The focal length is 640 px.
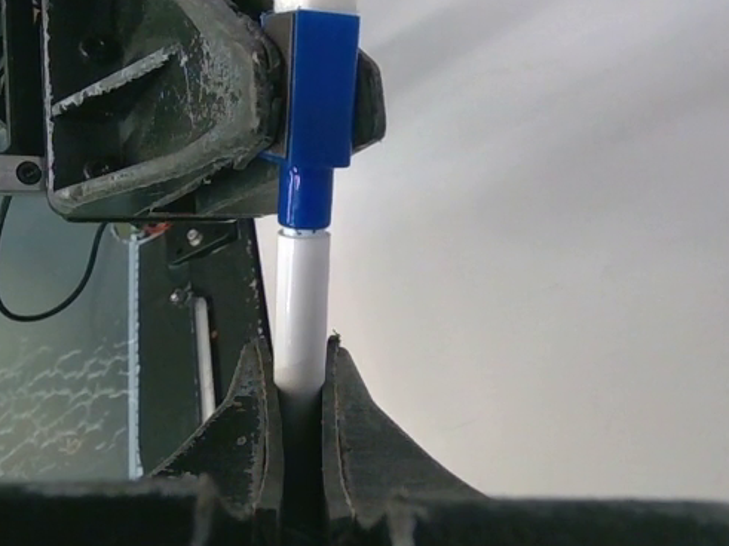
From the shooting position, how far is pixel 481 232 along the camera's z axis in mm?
442

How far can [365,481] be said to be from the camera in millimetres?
75

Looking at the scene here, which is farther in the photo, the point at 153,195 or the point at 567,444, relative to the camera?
the point at 567,444

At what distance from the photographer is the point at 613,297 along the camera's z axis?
0.382 meters

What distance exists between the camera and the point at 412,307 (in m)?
0.436

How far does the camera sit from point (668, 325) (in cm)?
36.3

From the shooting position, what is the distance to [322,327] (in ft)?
0.352

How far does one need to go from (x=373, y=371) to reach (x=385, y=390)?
17 mm

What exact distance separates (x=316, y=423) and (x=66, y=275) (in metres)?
0.597

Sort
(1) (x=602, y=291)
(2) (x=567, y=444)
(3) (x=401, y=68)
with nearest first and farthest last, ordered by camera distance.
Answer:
(2) (x=567, y=444), (1) (x=602, y=291), (3) (x=401, y=68)

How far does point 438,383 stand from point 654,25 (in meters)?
0.293

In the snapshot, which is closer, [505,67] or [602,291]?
[602,291]

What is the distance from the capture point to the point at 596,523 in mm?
34

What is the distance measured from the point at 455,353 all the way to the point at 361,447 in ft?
1.069

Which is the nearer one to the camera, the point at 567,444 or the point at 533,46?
the point at 567,444

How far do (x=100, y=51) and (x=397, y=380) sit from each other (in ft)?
0.993

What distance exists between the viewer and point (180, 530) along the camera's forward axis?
0.105 ft

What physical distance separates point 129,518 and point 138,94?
13.1 centimetres

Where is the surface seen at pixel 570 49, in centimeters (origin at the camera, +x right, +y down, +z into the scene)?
(15.0, -16.4, 48.5)

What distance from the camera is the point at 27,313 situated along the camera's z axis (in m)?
0.613

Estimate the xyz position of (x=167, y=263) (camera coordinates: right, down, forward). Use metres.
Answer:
(-0.176, -0.008, 0.556)

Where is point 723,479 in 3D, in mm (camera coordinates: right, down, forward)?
(172, 100, 318)

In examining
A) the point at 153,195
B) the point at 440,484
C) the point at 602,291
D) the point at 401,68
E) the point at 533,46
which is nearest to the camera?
the point at 440,484
